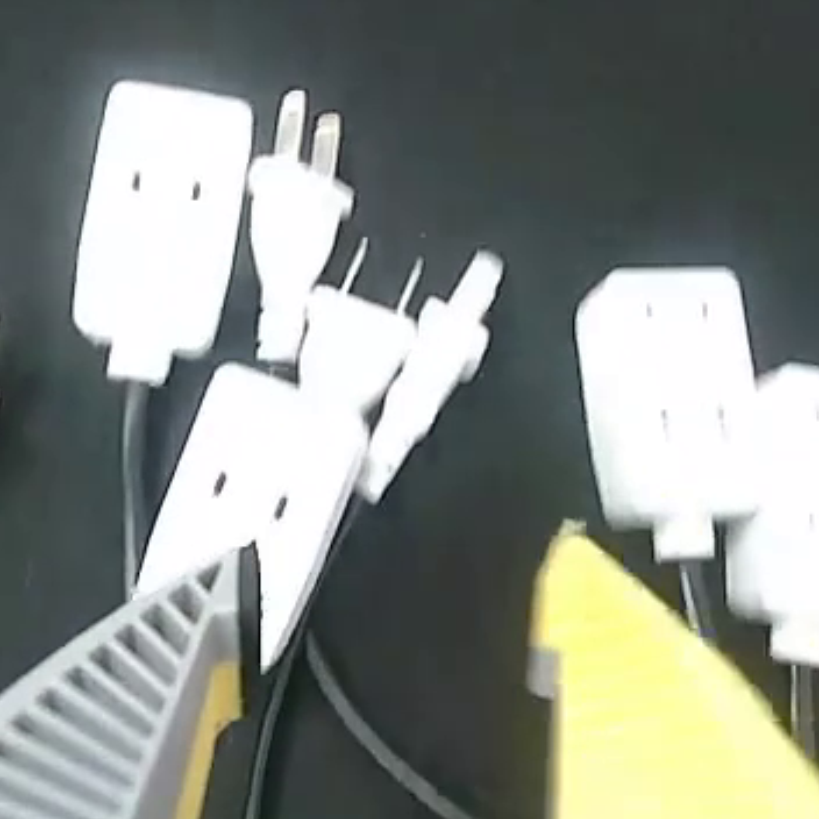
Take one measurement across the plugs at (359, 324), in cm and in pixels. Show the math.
Actual size ≈ 2.3 cm
Edge pixels: (307, 304), (410, 345)
Size in the image = √((410 − 307)² + (345 − 304)²) = 111 px
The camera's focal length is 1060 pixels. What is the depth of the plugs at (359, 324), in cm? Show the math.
Distance from the camera = focal length × actual size / size in the image = 1060 × 2.3 / 111 = 22.0 cm
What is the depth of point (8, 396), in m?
0.213
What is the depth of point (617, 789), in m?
0.090
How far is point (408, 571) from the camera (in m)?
0.214
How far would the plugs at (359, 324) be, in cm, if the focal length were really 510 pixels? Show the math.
Distance from the camera = focal length × actual size / size in the image = 510 × 2.3 / 111 = 10.6 cm
